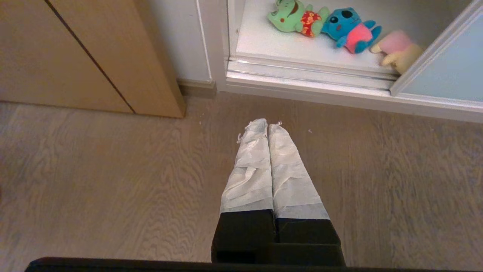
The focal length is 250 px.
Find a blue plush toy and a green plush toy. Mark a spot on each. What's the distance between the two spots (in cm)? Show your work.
Blue plush toy: at (346, 28), depth ≈ 80.3 cm
Green plush toy: at (292, 18), depth ≈ 82.2 cm
Difference across the image ≈ 17.9 cm
Depth difference = 82.2 - 80.3 = 1.9 cm
Straight-line distance = sqrt(difference across the image^2 + depth difference^2) = sqrt(17.9^2 + 1.9^2) = 18.0 cm
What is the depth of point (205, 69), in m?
0.762
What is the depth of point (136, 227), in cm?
69.5
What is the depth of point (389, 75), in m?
0.826
